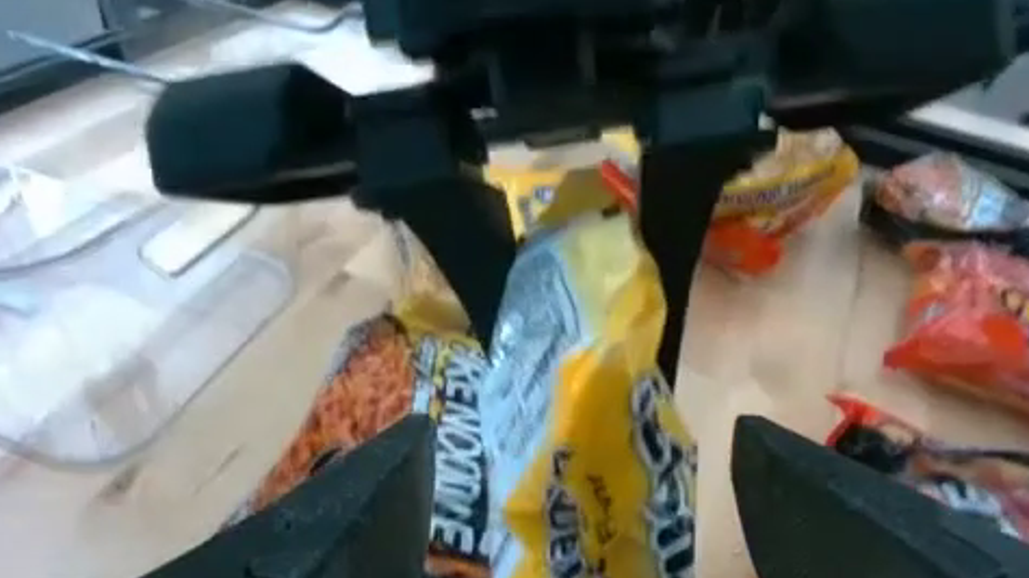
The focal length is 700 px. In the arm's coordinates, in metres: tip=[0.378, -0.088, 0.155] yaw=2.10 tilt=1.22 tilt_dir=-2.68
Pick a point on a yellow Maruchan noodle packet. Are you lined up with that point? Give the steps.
Yellow Maruchan noodle packet: at (585, 438)
Where the gripper would land if lowered vertically: (586, 444)
Gap right in the image: about -0.001 m
Gap up in the image: about 0.001 m
Image right, in the arm's axes = (cos(yaw), sin(yaw)) = (cos(2.10), sin(2.10)) = (-0.505, 0.863)
Image up, in the arm's axes = (-sin(yaw), cos(yaw)) = (-0.863, -0.505)
Move = gap right * image right + gap up * image up = -0.001 * (-0.505, 0.863) + 0.001 * (-0.863, -0.505) = (0.000, -0.001) m
New position = tip + move = (0.378, -0.088) + (0.000, -0.001) = (0.378, -0.089) m
Length of the move = sqrt(0.000^2 + (-0.001)^2) = 0.001 m
Lined up (within 0.02 m)? 0.001 < 0.02, so yes
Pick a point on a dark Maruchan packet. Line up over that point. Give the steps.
Dark Maruchan packet: at (932, 200)
Where the gripper would land if lowered vertically: (586, 444)
Gap right in the image: about 0.280 m
Gap up in the image: about 0.330 m
Image right, in the arm's axes = (cos(yaw), sin(yaw)) = (cos(2.10), sin(2.10)) = (-0.505, 0.863)
Image up, in the arm's axes = (-sin(yaw), cos(yaw)) = (-0.863, -0.505)
Move = gap right * image right + gap up * image up = 0.280 * (-0.505, 0.863) + 0.330 * (-0.863, -0.505) = (-0.426, 0.075) m
New position = tip + move = (0.378, -0.088) + (-0.426, 0.075) = (-0.048, -0.013) m
Length of the move = sqrt((-0.426)^2 + 0.075^2) = 0.433 m
Lined up already (within 0.02 m)? 0.433 >= 0.02, so no
